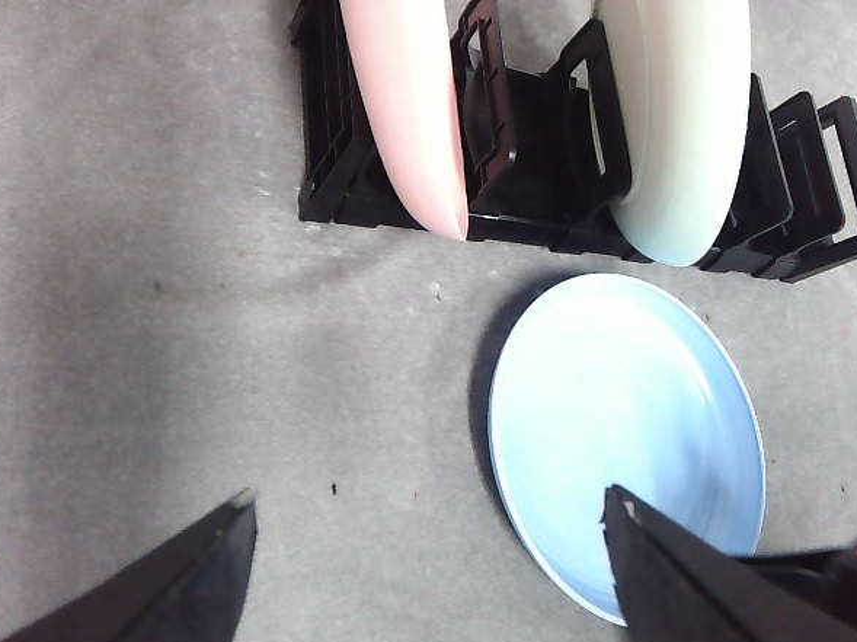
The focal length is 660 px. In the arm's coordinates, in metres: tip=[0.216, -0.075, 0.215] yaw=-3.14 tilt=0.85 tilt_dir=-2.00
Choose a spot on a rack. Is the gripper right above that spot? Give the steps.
Rack: at (539, 147)
Going straight down, the gripper lands at: (240, 578)
Error right in the picture ≈ 0.148 m
Error up in the picture ≈ 0.257 m
Picture right, in the arm's axes = (cos(yaw), sin(yaw)) = (cos(-3.14), sin(-3.14)) = (-1.000, -0.002)
Picture up, in the arm's axes = (-sin(yaw), cos(yaw)) = (0.002, -1.000)
Move = error right * picture right + error up * picture up = 0.148 * (-1.000, -0.002) + 0.257 * (0.002, -1.000) = (-0.147, -0.257) m
Goal = tip + move = (0.216, -0.075) + (-0.147, -0.257) = (0.069, -0.332) m
Distance to move = sqrt((-0.147)^2 + (-0.257)^2) = 0.296 m
Lined up (within 0.02 m)? 0.296 >= 0.02, so no
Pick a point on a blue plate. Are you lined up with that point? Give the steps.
Blue plate: at (623, 436)
Going straight down, the gripper lands at: (240, 578)
Error right in the picture ≈ 0.218 m
Error up in the picture ≈ 0.087 m
Picture right, in the arm's axes = (cos(yaw), sin(yaw)) = (cos(-3.14), sin(-3.14)) = (-1.000, -0.002)
Picture up, in the arm's axes = (-sin(yaw), cos(yaw)) = (0.002, -1.000)
Move = error right * picture right + error up * picture up = 0.218 * (-1.000, -0.002) + 0.087 * (0.002, -1.000) = (-0.218, -0.087) m
Goal = tip + move = (0.216, -0.075) + (-0.218, -0.087) = (-0.002, -0.162) m
Distance to move = sqrt((-0.218)^2 + (-0.087)^2) = 0.235 m
Lined up (within 0.02 m)? 0.235 >= 0.02, so no
